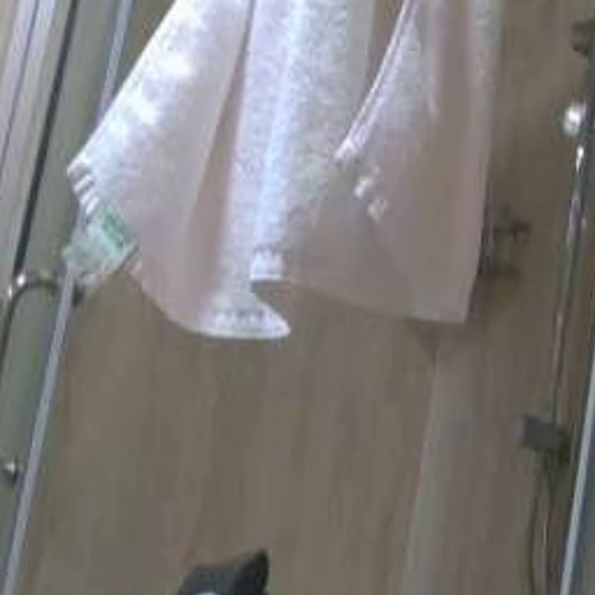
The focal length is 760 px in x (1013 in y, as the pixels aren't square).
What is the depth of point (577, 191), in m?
1.347
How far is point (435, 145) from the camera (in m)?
0.510
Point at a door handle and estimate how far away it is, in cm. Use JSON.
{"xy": [26, 282], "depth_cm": 74.4}
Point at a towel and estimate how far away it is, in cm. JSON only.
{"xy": [291, 142], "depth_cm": 50.7}
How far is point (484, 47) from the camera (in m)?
0.554
